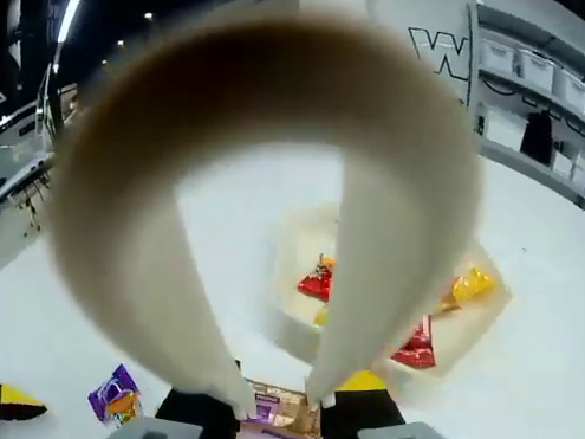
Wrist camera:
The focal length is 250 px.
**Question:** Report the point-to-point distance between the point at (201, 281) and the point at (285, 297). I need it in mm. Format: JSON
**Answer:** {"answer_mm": 80}

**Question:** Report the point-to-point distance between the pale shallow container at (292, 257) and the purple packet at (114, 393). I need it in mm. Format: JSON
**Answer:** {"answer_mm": 197}

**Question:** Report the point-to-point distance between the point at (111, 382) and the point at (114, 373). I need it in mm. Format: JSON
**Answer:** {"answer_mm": 9}

